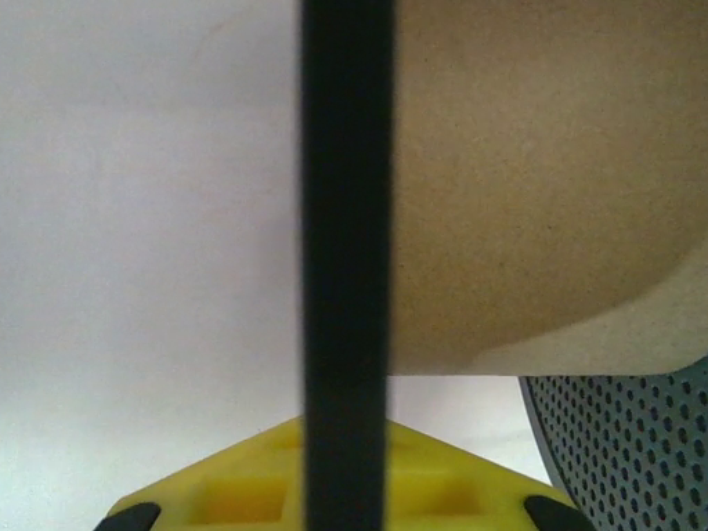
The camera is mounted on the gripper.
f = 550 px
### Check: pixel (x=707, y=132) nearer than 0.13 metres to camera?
yes

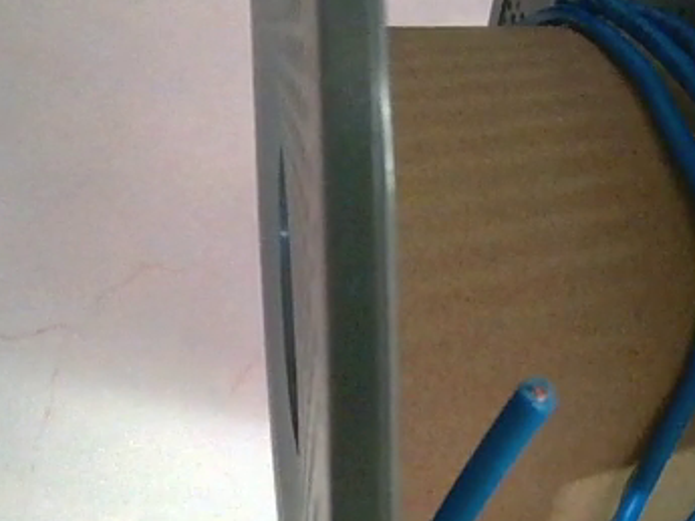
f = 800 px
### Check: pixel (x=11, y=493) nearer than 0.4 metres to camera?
yes

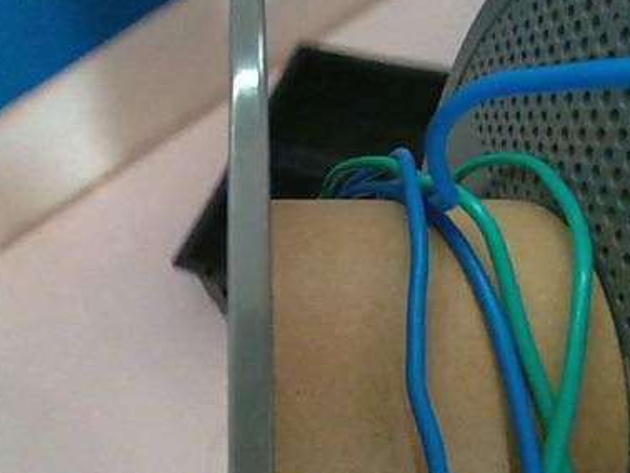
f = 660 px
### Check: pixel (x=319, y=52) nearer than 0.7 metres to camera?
yes

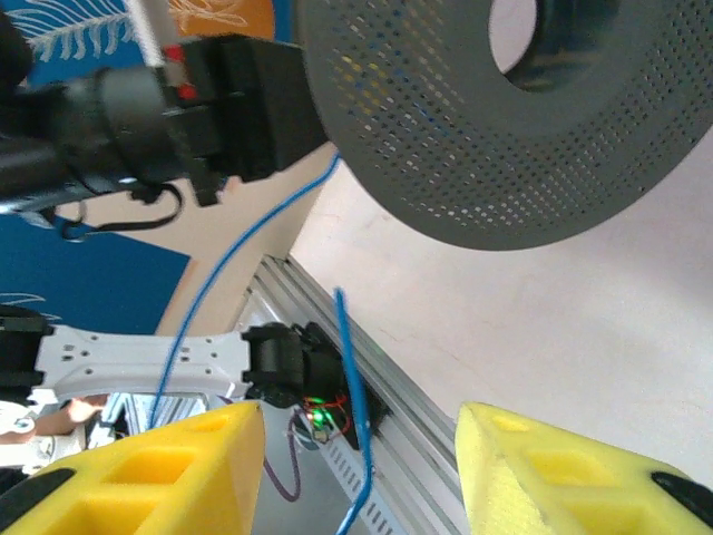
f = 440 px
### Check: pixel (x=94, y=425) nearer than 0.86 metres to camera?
no

